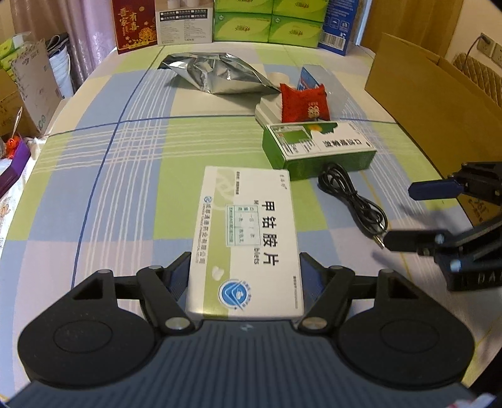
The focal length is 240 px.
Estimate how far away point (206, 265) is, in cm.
13.2
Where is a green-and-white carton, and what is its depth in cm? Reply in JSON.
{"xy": [304, 147], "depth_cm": 21.3}
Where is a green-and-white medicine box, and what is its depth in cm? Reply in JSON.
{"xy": [244, 262], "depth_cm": 13.4}
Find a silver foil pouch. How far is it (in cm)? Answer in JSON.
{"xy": [213, 72], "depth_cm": 28.7}
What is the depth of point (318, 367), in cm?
4.3
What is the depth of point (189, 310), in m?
0.12
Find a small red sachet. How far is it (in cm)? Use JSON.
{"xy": [307, 105], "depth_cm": 23.2}
